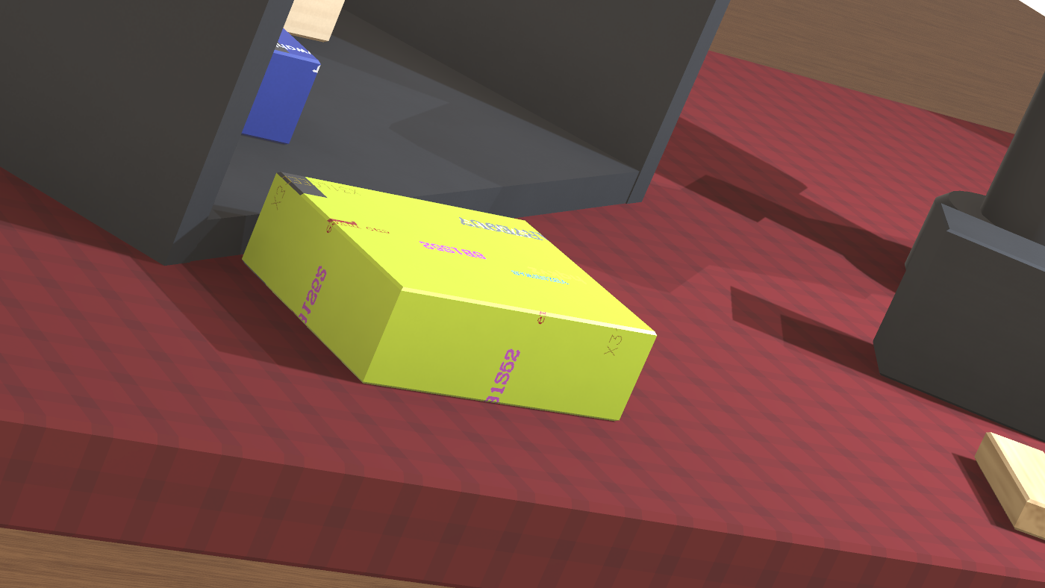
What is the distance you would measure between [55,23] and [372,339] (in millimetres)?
129

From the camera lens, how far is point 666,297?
1.002 meters

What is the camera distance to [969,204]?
3.789 feet

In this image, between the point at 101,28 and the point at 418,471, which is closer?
the point at 418,471

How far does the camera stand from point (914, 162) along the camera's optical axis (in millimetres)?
1369

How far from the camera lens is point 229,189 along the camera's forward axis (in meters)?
0.873

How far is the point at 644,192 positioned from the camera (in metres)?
1.103

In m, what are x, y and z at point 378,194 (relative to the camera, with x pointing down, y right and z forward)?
(-0.028, -0.041, 0.870)

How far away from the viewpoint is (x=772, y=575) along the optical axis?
0.834 metres

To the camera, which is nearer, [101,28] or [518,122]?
[101,28]

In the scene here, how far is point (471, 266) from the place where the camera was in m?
0.840

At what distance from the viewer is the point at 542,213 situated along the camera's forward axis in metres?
1.034

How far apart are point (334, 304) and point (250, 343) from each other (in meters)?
0.031

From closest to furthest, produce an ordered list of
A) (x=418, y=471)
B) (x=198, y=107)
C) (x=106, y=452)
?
1. (x=106, y=452)
2. (x=418, y=471)
3. (x=198, y=107)

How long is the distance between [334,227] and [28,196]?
0.284 ft

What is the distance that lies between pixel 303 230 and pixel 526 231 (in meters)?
0.085

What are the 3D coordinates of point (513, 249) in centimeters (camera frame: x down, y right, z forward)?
(-1.3, -0.3, 87.3)
